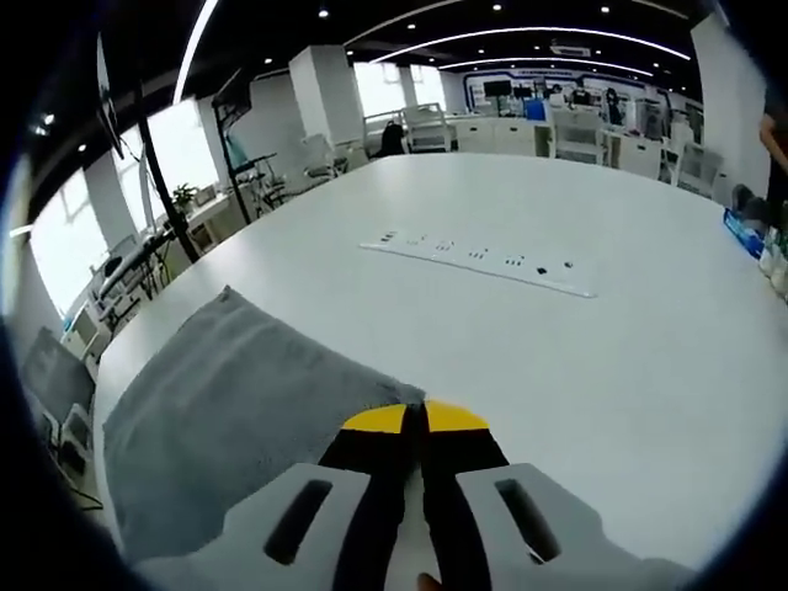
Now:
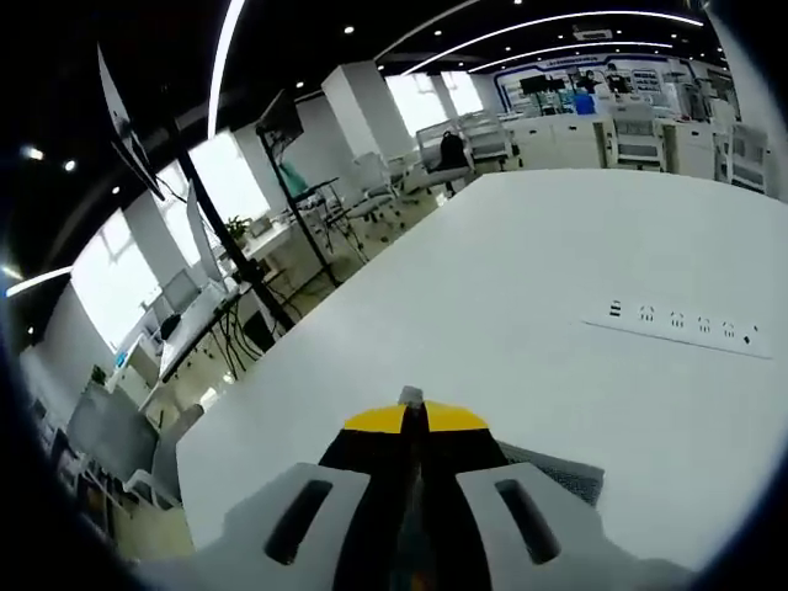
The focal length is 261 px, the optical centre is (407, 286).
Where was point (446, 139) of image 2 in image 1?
[388, 128]
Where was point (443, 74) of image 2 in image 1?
[413, 67]
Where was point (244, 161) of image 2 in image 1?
[202, 131]
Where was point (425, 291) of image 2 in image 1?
[279, 232]
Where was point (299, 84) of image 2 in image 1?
[268, 60]
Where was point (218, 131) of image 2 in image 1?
[184, 97]
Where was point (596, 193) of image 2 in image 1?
[461, 169]
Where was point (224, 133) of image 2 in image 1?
[189, 100]
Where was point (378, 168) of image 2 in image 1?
[322, 149]
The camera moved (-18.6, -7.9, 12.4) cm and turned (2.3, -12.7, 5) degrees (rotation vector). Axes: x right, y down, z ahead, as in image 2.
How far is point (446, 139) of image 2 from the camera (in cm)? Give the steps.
Match in image 1: (388, 128)
Lens distortion: too large to triangulate
Depth ~ 224.9 cm
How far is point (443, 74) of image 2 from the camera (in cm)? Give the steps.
Match in image 1: (413, 67)
Lens distortion: too large to triangulate
Depth ~ 482.3 cm
